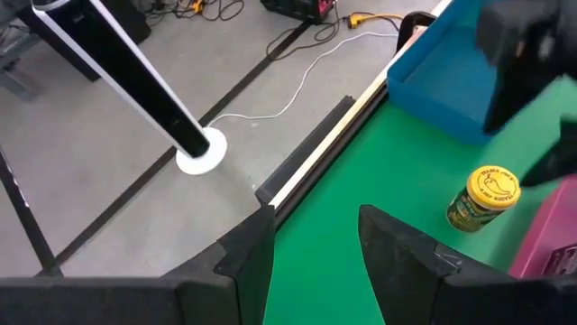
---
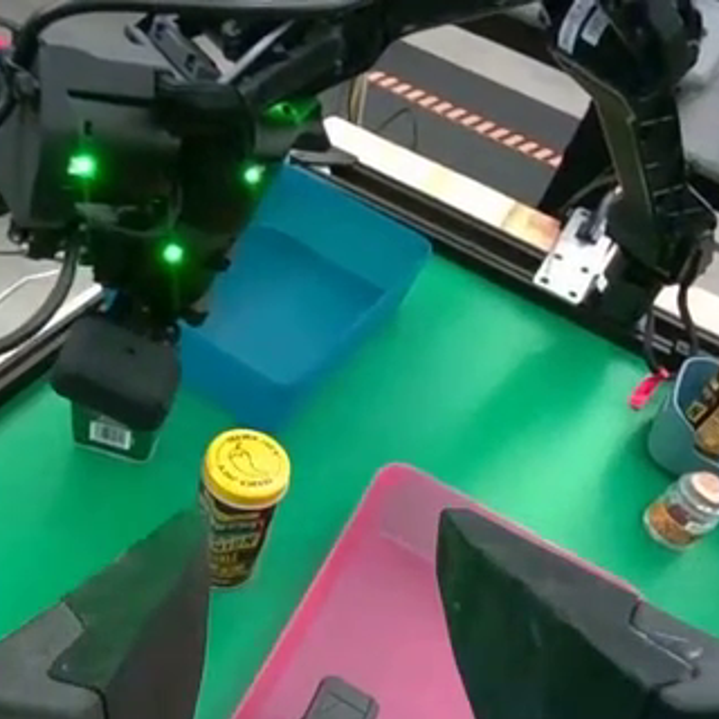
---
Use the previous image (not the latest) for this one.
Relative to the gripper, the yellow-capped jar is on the right.
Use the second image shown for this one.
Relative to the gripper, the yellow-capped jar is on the left.
